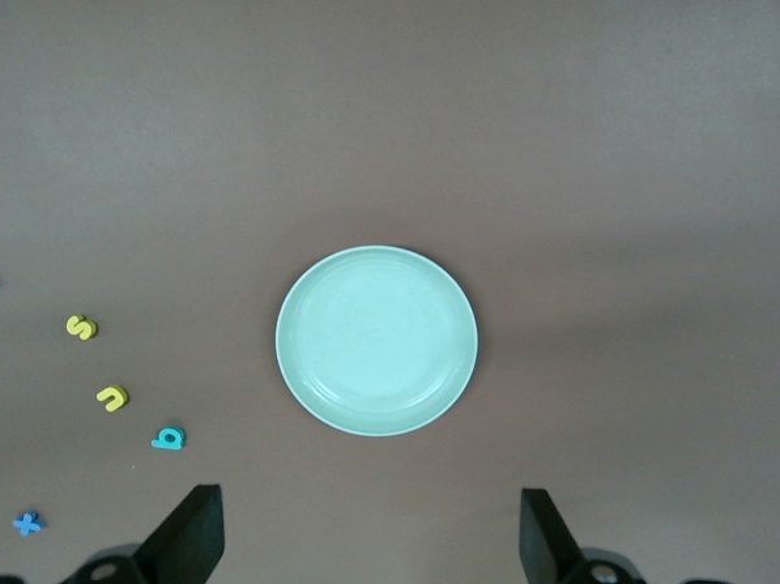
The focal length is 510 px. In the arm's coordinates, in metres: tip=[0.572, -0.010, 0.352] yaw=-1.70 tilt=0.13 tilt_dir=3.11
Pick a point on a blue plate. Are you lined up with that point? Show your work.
Blue plate: at (378, 340)
Where the gripper would land: (390, 288)
Gap right in the picture ≈ -0.013 m
Gap up in the picture ≈ -0.054 m
Picture right, in the arm's axes = (cos(yaw), sin(yaw)) = (cos(-1.70), sin(-1.70)) = (-0.129, -0.992)
Picture up, in the arm's axes = (-sin(yaw), cos(yaw)) = (0.992, -0.129)
Move = gap right × picture right + gap up × picture up = -0.013 × (-0.129, -0.992) + (-0.054) × (0.992, -0.129) = (-0.052, 0.020) m
New position = tip + move = (0.572, -0.010) + (-0.052, 0.020) = (0.520, 0.010) m
Length of the move = √((-0.052)² + 0.020²) = 0.056 m
Lined up (within 0.02 m)? 0.056 ≥ 0.02, so no
